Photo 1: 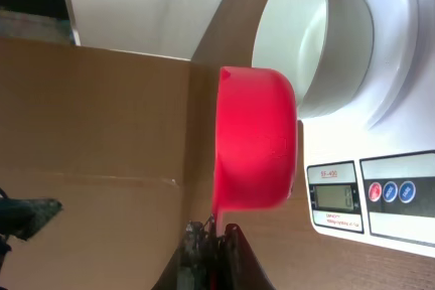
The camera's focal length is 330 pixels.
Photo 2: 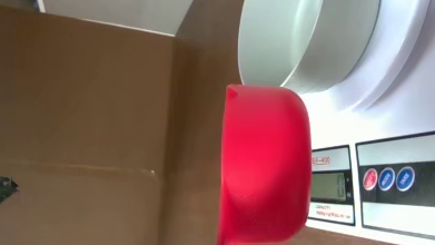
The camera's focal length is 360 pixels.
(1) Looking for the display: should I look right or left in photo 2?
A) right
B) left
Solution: A) right
